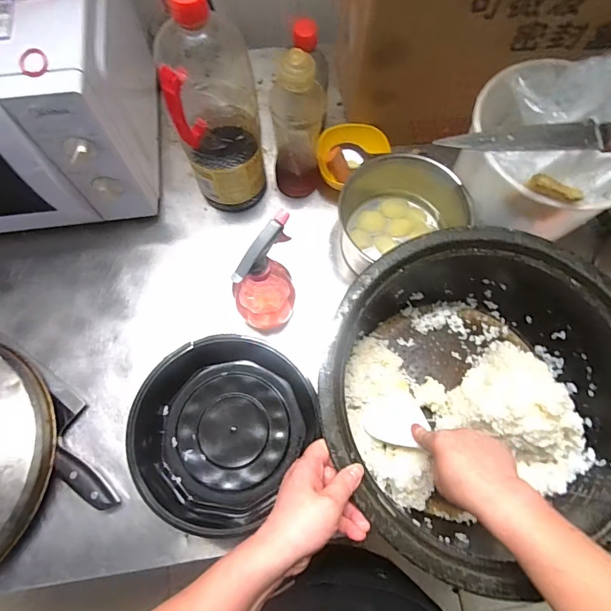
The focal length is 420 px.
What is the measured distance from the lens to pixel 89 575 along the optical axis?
1.672 feet

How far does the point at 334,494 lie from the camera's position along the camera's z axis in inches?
14.44

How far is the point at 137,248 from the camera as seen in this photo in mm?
633

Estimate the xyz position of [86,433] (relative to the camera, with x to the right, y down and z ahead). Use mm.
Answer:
(-288, 167, 557)

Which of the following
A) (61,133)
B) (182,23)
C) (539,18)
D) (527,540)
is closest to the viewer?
(527,540)

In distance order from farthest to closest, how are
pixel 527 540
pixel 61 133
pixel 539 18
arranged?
pixel 539 18
pixel 61 133
pixel 527 540

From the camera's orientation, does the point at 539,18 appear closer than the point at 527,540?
No

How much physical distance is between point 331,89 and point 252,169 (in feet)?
0.861

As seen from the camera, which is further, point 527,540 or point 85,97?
point 85,97

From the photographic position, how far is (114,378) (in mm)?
581

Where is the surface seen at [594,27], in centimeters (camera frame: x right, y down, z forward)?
(36.3, -34.9, 53.3)

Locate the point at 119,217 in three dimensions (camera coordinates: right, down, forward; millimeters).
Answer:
(-268, -127, 612)

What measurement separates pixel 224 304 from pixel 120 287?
0.151 m

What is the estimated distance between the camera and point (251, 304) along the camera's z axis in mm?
545

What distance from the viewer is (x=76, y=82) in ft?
1.379

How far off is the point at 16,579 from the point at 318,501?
41.9 cm

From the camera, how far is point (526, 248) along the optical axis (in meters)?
0.477

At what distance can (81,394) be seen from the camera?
22.34 inches

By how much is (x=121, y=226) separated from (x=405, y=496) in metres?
0.544

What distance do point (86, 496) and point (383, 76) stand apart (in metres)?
0.654

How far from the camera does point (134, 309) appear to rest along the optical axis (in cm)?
61.1

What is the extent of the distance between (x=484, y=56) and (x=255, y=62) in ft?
1.195

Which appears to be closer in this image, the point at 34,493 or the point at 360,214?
the point at 34,493
